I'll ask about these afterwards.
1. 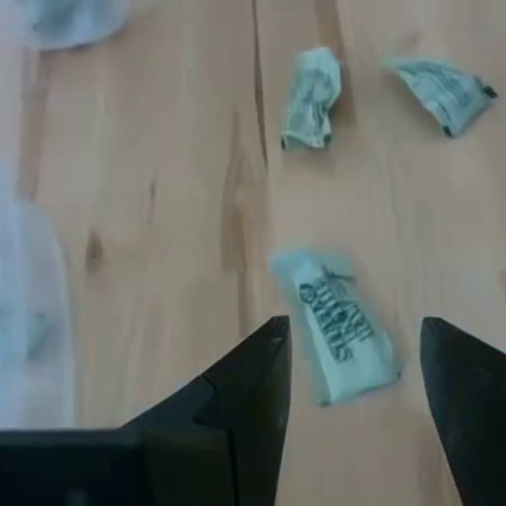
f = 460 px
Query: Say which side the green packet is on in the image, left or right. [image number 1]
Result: Right.
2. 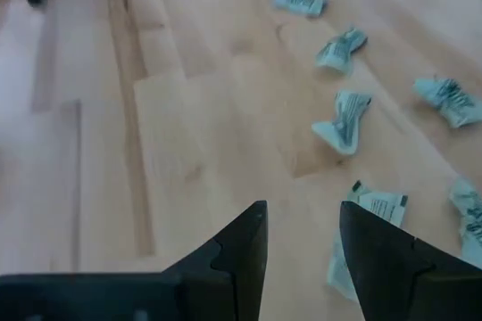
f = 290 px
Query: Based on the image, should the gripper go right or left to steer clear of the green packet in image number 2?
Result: Left.
